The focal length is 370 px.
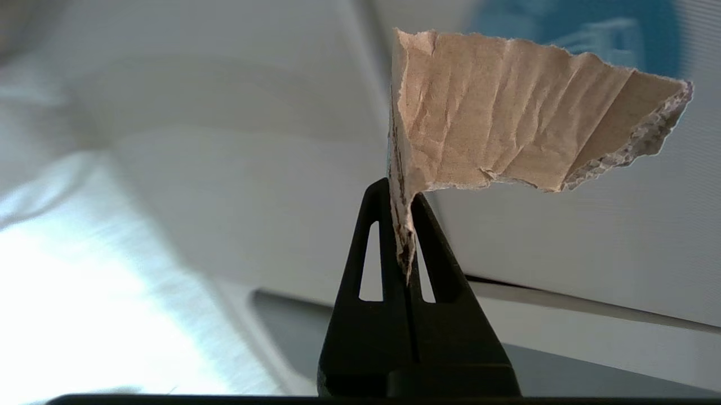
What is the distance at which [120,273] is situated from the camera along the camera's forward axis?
59.6 centimetres

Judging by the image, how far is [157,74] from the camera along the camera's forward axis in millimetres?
329

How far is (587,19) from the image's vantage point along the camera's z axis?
0.151 metres

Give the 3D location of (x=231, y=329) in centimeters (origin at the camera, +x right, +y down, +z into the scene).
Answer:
(-26.1, 24.9, 73.5)

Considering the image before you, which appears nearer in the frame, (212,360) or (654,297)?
(654,297)

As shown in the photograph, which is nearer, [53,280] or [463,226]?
[463,226]

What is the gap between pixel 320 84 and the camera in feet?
0.783

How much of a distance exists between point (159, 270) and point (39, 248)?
0.551 feet

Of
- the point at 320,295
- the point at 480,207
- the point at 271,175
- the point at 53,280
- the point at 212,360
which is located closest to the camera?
the point at 480,207

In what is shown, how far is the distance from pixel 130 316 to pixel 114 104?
14.75 inches

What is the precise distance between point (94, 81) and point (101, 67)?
0.036m

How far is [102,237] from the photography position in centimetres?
58.0

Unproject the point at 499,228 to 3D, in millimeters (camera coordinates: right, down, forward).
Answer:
(93, 14, 244)

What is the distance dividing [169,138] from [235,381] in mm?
557

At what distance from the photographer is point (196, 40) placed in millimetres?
275

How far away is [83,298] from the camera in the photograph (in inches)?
22.08

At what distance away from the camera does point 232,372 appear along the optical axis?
734 millimetres

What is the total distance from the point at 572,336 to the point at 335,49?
247mm

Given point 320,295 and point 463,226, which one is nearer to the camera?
point 463,226

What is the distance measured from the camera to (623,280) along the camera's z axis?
0.212 metres

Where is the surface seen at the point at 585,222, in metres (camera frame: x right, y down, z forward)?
(0.128, 0.009, 0.206)

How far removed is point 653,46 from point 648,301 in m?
0.146

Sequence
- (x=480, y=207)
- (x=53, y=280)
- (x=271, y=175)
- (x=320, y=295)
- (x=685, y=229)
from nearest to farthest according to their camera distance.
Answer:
(x=685, y=229) → (x=480, y=207) → (x=271, y=175) → (x=320, y=295) → (x=53, y=280)
